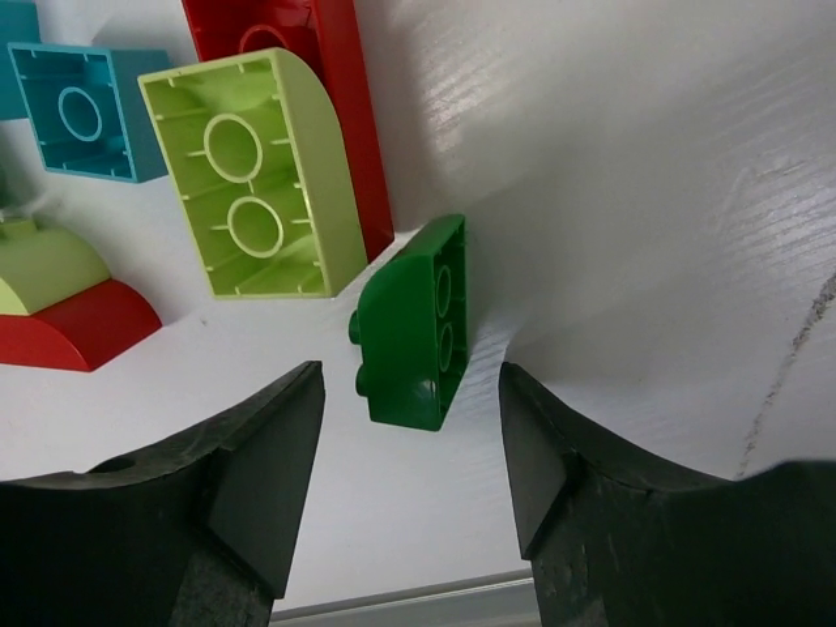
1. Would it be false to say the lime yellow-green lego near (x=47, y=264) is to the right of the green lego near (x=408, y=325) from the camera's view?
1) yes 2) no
1)
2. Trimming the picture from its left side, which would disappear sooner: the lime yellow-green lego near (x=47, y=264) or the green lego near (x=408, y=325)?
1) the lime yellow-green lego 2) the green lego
1)
